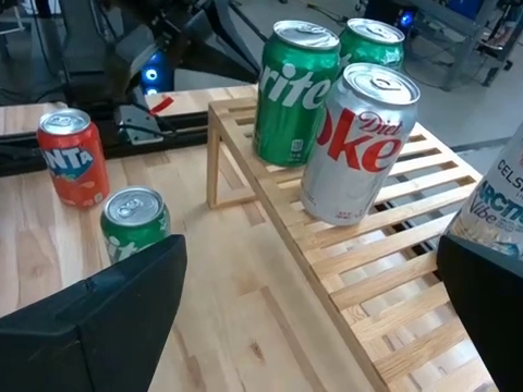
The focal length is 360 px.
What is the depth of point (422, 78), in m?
3.144
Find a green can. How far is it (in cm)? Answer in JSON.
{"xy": [301, 49], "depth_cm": 27.0}
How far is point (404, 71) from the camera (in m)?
3.203
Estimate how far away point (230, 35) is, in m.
0.315
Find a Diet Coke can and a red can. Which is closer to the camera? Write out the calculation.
Diet Coke can: at (373, 96), depth: about 22.6 cm
Red can: at (68, 131), depth: about 40.7 cm
Compare the depths: 22.6 < 40.7
Closer to the camera: Diet Coke can
